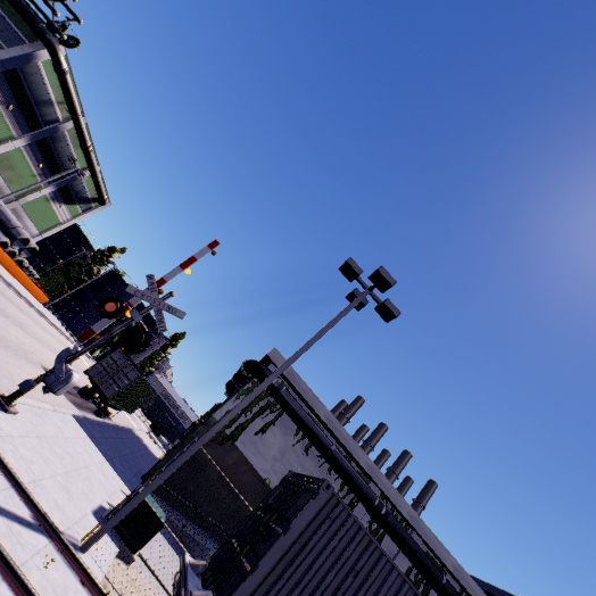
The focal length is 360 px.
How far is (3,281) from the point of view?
3018cm

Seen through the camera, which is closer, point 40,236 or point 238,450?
point 238,450

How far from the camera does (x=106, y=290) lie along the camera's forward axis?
67.3 m

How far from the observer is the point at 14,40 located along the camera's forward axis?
3103 cm

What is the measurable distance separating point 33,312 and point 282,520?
37283 millimetres

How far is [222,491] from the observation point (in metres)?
21.7

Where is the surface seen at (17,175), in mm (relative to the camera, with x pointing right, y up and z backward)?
(-30552, 13314, -39548)

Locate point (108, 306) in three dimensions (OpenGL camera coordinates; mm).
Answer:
(-5643, -256, -10866)

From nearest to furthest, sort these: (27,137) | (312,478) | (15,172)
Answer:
(312,478), (27,137), (15,172)

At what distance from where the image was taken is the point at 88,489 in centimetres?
1082

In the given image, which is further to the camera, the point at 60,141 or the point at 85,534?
the point at 60,141

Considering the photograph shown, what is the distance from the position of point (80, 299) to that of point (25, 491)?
68.3 meters

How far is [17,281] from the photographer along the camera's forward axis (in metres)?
38.6

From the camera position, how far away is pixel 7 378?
1260cm

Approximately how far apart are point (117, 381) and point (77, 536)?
590 inches

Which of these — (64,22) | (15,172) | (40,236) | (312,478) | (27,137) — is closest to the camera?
(312,478)

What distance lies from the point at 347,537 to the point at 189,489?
17933 millimetres

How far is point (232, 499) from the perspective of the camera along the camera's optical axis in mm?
21699

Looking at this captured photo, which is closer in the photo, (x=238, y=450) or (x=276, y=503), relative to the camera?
(x=276, y=503)

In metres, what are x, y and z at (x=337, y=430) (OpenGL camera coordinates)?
(2.56, -8.66, -23.89)

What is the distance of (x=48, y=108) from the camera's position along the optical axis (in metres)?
36.0

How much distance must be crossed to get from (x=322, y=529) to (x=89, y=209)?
57.4 m

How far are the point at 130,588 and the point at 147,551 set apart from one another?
10.9 feet
